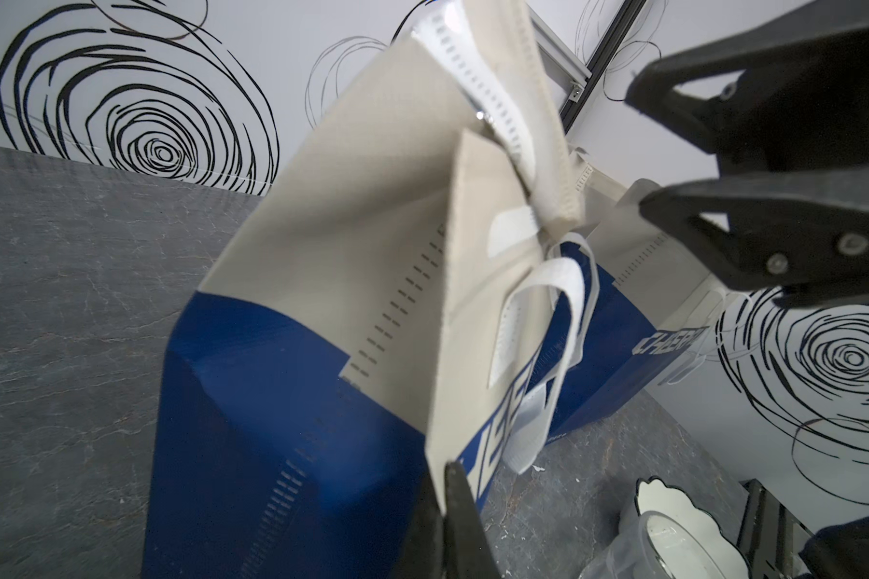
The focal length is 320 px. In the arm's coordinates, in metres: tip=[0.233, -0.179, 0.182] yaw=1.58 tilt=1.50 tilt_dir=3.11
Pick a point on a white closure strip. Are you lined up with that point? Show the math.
White closure strip: at (442, 33)
Where the gripper would land, going straight down: (441, 475)
Error right in the image ≈ -0.047 m
Error up in the image ≈ 0.032 m
Image right, in the arm's axes = (cos(yaw), sin(yaw)) = (cos(1.58), sin(1.58)) = (-0.009, 1.000)
Image up, in the arm's axes = (-sin(yaw), cos(yaw)) = (-1.000, -0.009)
Move = error right × image right + error up × image up = -0.047 × (-0.009, 1.000) + 0.032 × (-1.000, -0.009) = (-0.032, -0.047) m
Goal = tip + move = (0.233, -0.179) + (-0.032, -0.047) = (0.201, -0.226) m
Length of the move = √((-0.032)² + (-0.047)²) = 0.057 m
Lined up (within 0.02 m)? 0.057 ≥ 0.02, so no
